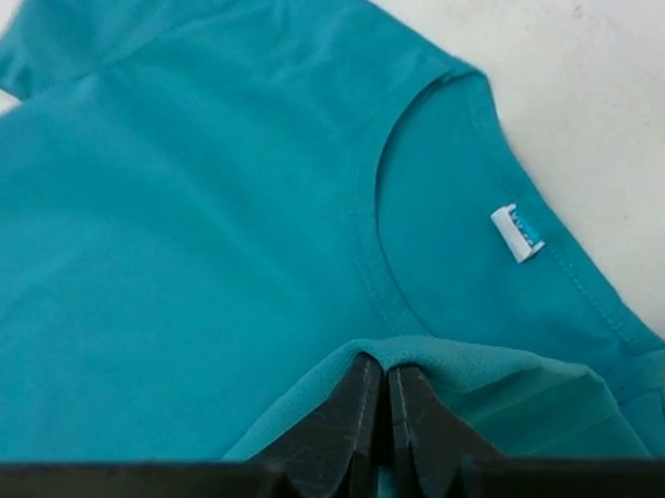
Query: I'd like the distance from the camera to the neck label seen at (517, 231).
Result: 10.4 in
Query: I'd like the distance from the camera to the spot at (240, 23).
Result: 13.1 in
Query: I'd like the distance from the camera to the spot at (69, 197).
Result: 13.1 in
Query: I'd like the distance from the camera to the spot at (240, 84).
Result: 12.7 in
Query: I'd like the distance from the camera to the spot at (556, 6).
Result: 11.5 in
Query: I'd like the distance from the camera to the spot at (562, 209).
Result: 10.5 in
